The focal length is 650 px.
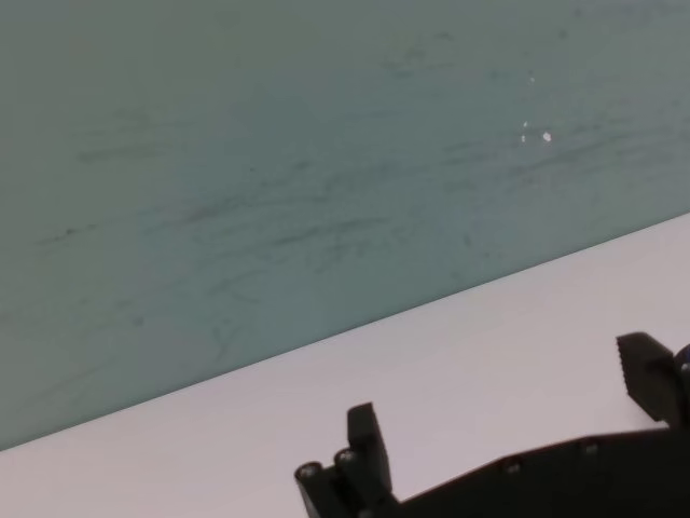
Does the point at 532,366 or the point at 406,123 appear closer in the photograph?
the point at 532,366

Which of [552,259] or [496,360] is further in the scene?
[552,259]

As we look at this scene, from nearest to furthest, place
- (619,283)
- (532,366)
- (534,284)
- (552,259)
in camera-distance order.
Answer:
1. (532,366)
2. (619,283)
3. (534,284)
4. (552,259)

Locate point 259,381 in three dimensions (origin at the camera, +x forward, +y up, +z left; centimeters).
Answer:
(56.1, -9.5, 8.1)

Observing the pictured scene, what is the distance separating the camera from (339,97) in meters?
0.581

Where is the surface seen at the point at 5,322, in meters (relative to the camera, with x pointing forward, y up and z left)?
(0.533, -0.041, 0.282)

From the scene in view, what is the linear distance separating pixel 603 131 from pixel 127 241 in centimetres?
48.0

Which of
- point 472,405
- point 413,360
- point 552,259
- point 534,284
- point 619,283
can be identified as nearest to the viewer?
point 472,405

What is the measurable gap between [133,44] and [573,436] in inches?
17.03

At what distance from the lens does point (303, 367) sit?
1.861 ft

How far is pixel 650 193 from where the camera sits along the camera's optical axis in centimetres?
70.8

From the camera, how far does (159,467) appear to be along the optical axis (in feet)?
1.501

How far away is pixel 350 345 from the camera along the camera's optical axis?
0.591 metres

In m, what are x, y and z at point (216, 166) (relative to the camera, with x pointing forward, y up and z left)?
(0.559, 0.090, 0.117)

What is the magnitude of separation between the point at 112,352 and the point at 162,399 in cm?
6.0

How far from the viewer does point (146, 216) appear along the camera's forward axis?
54.9cm

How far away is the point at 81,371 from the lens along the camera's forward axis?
1.834ft

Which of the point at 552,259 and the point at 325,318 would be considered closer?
the point at 325,318

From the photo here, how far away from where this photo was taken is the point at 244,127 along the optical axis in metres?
0.560

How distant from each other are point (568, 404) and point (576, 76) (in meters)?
0.380

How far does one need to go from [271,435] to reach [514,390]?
173mm

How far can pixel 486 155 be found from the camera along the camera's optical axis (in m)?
0.637

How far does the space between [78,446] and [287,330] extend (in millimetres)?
198
